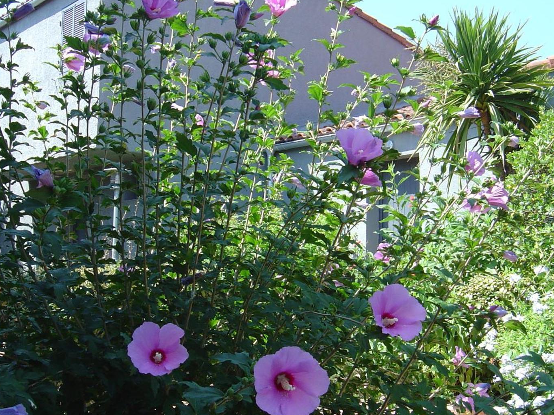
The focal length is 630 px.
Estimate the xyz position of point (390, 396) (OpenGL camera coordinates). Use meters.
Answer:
(0.32, -0.54, -1.82)

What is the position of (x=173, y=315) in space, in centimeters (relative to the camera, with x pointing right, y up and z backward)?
(-32, -33, -191)

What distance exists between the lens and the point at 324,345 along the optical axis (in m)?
1.94

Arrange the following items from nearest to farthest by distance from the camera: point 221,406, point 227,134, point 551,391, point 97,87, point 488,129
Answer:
point 221,406 → point 551,391 → point 227,134 → point 488,129 → point 97,87

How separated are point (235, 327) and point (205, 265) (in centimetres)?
28

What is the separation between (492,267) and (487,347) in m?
1.76

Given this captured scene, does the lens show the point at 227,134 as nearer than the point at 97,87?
Yes

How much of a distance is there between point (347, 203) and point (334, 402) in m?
0.62

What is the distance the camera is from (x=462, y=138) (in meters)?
6.64

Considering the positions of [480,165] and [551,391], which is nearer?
[551,391]

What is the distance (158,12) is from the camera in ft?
6.20

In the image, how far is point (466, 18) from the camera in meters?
7.25

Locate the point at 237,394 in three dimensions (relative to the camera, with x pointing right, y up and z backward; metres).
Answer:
(-0.08, -0.36, -1.21)

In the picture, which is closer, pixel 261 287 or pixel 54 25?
pixel 261 287

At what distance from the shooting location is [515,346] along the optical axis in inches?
152

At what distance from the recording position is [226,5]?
82.8 inches

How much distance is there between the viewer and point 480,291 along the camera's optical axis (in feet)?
16.0

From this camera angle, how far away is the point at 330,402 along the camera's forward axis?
1896 mm

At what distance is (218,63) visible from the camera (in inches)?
420

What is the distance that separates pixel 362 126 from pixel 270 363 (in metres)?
1.37

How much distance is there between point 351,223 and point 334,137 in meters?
0.68

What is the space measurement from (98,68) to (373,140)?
7251mm

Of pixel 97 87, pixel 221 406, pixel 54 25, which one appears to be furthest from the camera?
pixel 54 25
